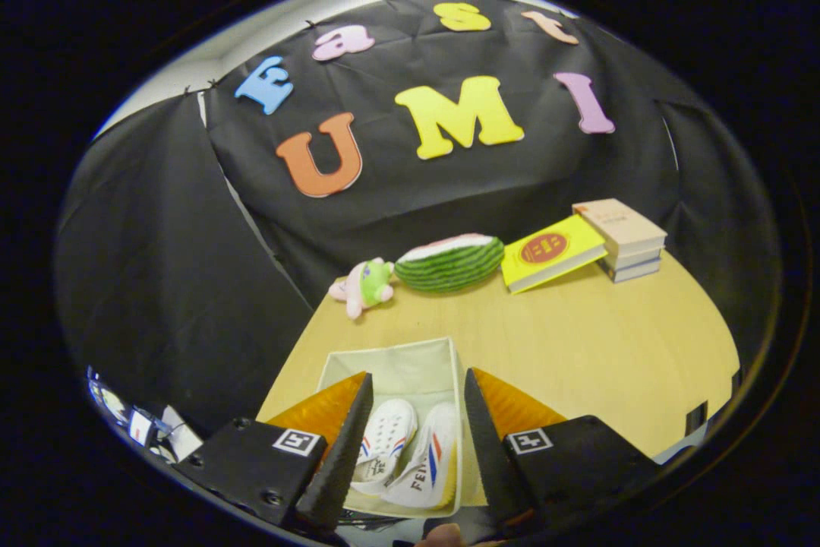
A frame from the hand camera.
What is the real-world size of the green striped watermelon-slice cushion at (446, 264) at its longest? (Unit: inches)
11.2 inches
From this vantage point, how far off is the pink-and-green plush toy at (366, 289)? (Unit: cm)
62.6 centimetres
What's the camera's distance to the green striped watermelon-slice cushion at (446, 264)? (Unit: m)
0.575 metres
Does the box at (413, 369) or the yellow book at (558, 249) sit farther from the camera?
the yellow book
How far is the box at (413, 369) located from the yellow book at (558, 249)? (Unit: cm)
46.0 centimetres
